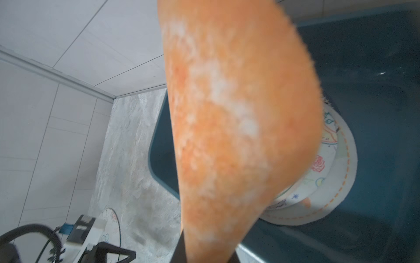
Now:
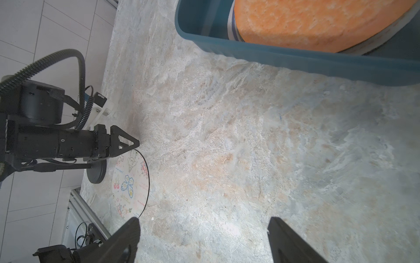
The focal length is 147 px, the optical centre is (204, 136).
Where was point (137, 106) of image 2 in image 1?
[125, 206]
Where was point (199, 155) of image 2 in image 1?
out of view
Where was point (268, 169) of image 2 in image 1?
out of view
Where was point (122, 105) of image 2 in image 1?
[112, 201]
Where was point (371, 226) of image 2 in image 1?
out of view
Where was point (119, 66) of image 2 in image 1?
[111, 159]
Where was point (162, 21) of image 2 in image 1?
[146, 128]
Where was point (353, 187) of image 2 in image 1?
out of view
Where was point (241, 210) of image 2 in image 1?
out of view
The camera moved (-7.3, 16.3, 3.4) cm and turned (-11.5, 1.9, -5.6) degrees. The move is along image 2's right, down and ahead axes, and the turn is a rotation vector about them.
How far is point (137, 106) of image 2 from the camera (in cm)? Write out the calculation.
In image 1: (125, 206)
Lens distortion: small, but non-square pixels can throw off triangulation
Depth ~ 43.2 cm
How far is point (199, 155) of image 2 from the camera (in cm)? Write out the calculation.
In image 1: out of view, so can't triangulate
Depth ~ 30.0 cm
